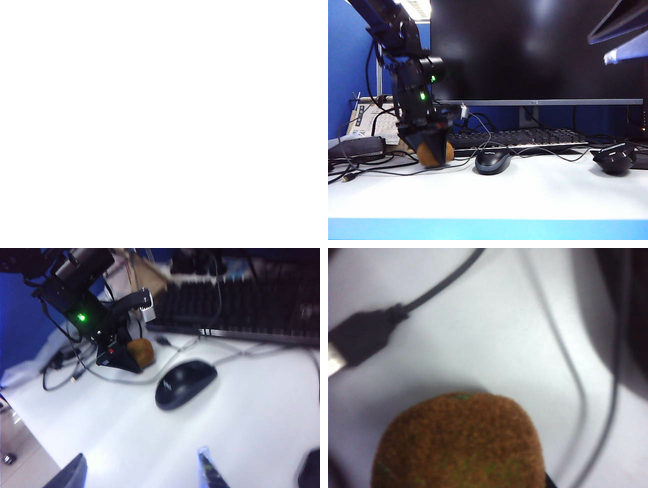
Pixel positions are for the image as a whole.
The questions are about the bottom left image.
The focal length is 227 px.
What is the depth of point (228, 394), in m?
0.342
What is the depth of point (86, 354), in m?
0.541
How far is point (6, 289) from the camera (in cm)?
49.2
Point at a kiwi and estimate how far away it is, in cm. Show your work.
Position in the image: (140, 351)
Opposite edges: (134, 357), (151, 345)
Size in the image = √((151 − 134)² + (357 − 345)²) = 21 px
Actual size ≈ 3.9 cm
Depth = focal length × actual size ÷ size in the image = 227 × 3.9 ÷ 21 = 42.2 cm
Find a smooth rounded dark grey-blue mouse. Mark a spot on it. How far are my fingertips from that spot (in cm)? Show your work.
Where the fingertips would meet: pixel (141, 455), depth ≈ 9.6 cm
Smooth rounded dark grey-blue mouse: pixel (186, 384), depth ≈ 33.9 cm
Forward = object depth − fingertip depth = 33.9 − 9.6 = 24.3 cm
Right of the fingertips ≈ 4.5 cm
Down from the fingertips ≈ -1.1 cm
Straight-line distance = √(forward² + right² + down²) = √(24.3² + 4.5² + (-1.1)²) = 24.7 cm
